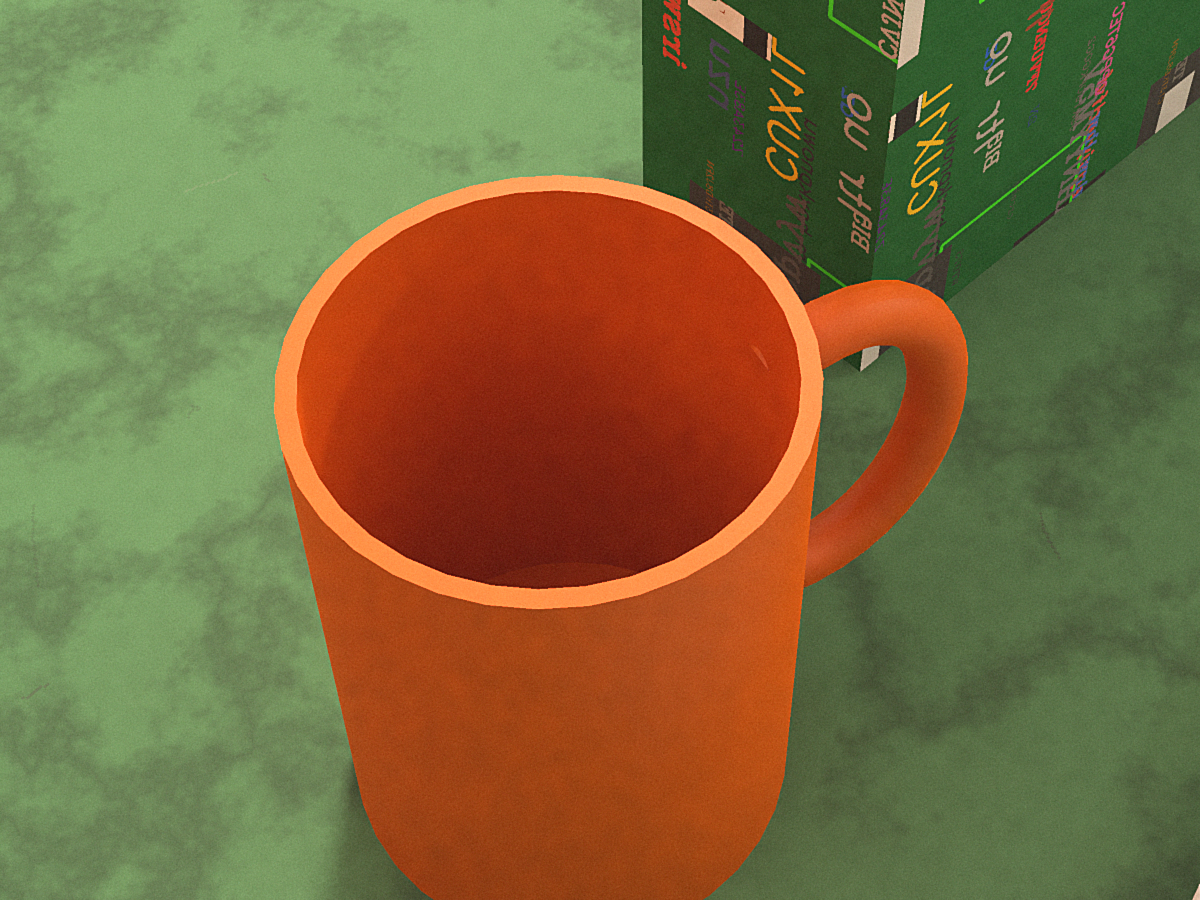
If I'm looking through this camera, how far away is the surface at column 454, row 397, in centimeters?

35.7 centimeters

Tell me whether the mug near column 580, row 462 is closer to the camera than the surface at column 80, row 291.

yep

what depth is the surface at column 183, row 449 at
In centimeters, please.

42.6 centimeters

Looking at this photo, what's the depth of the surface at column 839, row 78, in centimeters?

38.2 centimeters

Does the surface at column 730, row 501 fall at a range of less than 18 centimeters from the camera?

nope

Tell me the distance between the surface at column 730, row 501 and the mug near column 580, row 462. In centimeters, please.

2.9 centimeters

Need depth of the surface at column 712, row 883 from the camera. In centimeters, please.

36.6 centimeters

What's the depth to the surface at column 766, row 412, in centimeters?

33.3 centimeters

